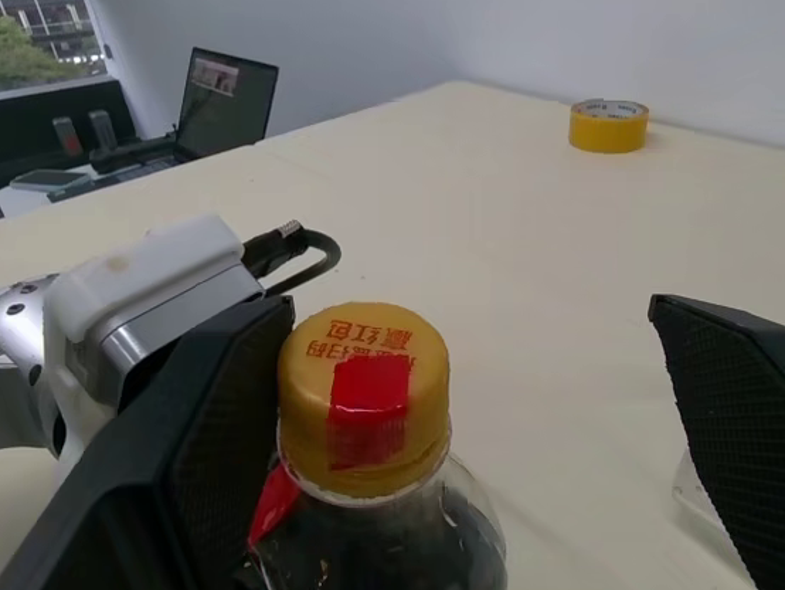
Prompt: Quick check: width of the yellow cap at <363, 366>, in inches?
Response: 1.1 inches

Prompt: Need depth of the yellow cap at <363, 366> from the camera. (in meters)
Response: 0.089 meters

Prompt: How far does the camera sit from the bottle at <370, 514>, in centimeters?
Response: 9.0 centimeters

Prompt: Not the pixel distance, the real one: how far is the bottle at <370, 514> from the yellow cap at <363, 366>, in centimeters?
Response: 2.4 centimeters

